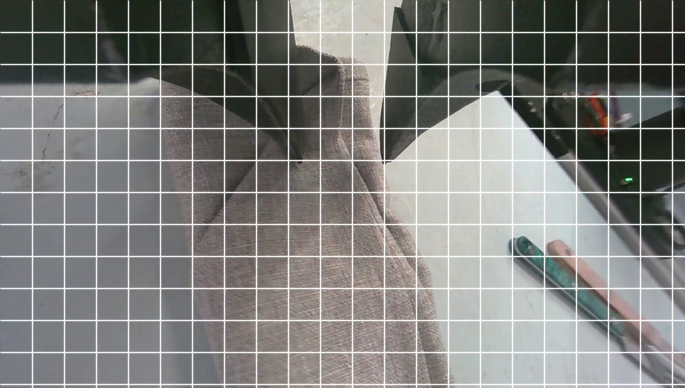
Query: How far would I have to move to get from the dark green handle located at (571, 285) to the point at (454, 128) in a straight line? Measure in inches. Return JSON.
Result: {"value_in": 5.1}
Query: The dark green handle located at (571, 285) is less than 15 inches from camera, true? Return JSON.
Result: {"value": true}
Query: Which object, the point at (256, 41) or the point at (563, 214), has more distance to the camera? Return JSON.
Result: {"value": "point at (563, 214)"}
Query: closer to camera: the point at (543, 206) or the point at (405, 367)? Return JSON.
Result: {"value": "point at (405, 367)"}
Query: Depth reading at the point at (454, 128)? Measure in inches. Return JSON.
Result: {"value_in": 9.1}
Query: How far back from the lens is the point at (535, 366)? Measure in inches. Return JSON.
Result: {"value_in": 7.7}
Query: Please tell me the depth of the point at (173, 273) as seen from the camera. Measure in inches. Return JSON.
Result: {"value_in": 4.6}
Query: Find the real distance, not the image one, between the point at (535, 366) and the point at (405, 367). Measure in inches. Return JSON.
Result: {"value_in": 4.5}
